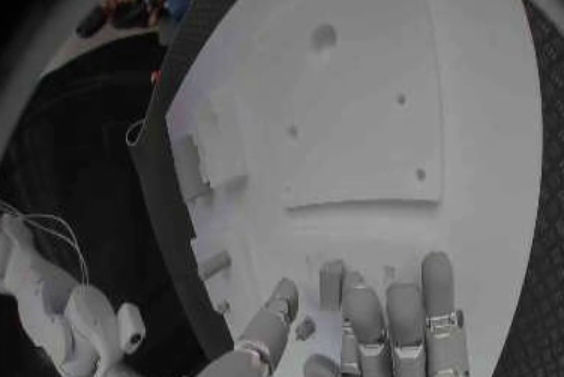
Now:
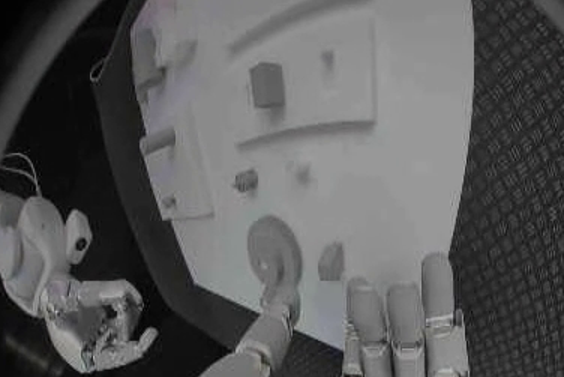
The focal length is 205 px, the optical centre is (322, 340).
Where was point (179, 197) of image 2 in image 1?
[231, 301]
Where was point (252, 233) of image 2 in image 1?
[308, 366]
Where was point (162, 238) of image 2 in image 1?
[209, 313]
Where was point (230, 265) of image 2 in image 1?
[281, 367]
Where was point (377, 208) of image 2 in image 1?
out of view
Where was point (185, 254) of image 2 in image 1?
[234, 338]
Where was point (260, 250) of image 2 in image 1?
out of view
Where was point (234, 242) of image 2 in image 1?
[288, 356]
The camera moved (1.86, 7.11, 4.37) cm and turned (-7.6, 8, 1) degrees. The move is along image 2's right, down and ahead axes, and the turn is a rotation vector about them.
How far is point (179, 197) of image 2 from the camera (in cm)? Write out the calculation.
Same point in image 1: (231, 301)
Lens distortion: too large to triangulate
Depth ≈ 19.1 cm
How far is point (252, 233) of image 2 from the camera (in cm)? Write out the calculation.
Same point in image 1: (308, 366)
Lens distortion: too large to triangulate
Depth ≈ 16.7 cm
